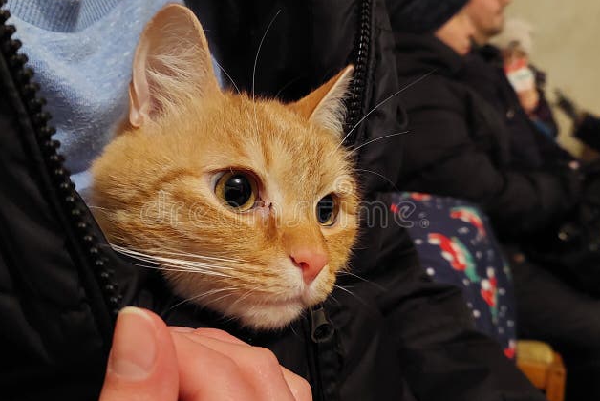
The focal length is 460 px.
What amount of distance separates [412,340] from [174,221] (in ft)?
1.67

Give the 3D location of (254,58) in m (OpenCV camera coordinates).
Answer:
(-0.09, -0.27, 0.87)

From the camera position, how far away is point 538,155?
2.16m

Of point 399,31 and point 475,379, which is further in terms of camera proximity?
point 399,31

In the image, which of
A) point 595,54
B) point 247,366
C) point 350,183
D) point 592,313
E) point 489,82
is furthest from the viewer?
point 595,54

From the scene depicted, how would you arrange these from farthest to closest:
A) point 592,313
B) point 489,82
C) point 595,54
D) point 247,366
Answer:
point 595,54 > point 489,82 > point 592,313 > point 247,366

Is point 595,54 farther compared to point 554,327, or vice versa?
point 595,54

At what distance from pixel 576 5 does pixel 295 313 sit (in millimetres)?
3714

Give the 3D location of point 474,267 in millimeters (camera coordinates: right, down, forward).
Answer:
(470, 182, 1246)

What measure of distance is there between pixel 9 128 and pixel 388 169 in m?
0.55

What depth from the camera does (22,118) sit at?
0.37 m

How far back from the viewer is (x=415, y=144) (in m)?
1.51

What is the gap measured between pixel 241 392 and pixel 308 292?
0.19 m

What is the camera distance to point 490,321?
1.19 m

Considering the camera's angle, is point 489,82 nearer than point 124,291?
No

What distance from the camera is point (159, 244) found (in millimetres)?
540

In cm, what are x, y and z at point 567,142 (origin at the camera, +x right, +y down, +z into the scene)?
(187, -41, 327)

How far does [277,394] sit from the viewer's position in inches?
17.6

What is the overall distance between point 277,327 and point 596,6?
12.3ft

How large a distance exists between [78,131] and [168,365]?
45cm

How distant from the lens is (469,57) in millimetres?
2171

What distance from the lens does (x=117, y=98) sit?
699 millimetres

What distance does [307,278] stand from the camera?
0.57 metres
